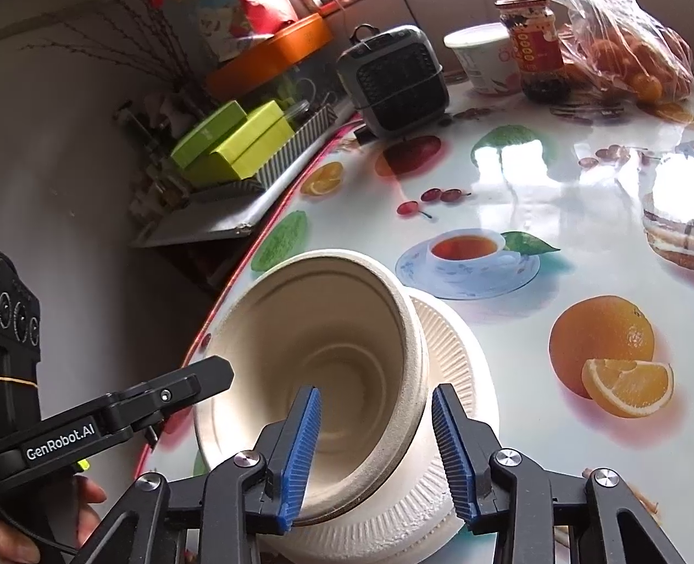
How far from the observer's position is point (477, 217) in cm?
25.3

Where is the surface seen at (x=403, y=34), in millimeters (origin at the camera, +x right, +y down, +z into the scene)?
(58, -290, 313)

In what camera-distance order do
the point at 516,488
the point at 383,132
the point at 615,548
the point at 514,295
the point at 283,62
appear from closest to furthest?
the point at 615,548 → the point at 516,488 → the point at 514,295 → the point at 383,132 → the point at 283,62

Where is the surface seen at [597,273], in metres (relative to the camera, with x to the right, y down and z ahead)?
(0.156, -0.008, 0.171)

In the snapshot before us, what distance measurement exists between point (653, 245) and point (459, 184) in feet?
0.59

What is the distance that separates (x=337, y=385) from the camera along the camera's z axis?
183 millimetres

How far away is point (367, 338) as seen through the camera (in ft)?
0.58

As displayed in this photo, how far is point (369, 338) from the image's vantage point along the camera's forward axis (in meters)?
0.17

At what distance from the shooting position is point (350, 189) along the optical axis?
0.38 m

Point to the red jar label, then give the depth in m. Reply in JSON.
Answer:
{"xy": [536, 46], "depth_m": 0.264}

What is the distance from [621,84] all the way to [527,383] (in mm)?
361

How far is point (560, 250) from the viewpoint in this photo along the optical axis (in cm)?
19.5

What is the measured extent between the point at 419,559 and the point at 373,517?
3.2 cm

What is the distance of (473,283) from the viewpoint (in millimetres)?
218

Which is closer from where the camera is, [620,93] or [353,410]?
[353,410]

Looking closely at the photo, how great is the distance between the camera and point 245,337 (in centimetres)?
19.0

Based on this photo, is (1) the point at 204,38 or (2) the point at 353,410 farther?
(1) the point at 204,38

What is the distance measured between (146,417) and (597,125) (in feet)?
1.40
